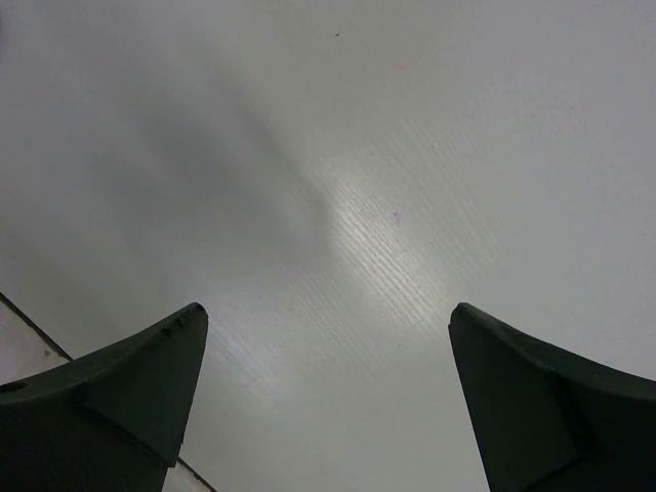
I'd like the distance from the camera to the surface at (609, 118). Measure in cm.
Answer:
32.1
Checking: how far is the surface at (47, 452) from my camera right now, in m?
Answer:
0.065
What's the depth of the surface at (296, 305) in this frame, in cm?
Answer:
31.6
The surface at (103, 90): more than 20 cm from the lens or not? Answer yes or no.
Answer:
Yes.
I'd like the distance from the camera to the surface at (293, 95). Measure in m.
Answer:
0.288
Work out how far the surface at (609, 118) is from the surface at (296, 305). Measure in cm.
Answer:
29.2
